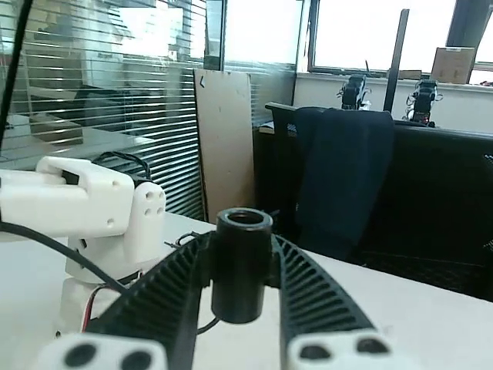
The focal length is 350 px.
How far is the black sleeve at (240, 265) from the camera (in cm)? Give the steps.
Actual size ≈ 2.2 cm
Edge pixels: (211, 265), (271, 266)
Apparent size = √((271 − 211)² + (266 − 265)²) = 60 px
Distance = focal length × actual size ÷ apparent size = 350 × 2.2 ÷ 60 = 12.8 cm
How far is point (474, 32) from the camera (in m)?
2.465
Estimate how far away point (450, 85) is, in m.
2.533
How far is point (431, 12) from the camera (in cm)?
253.5
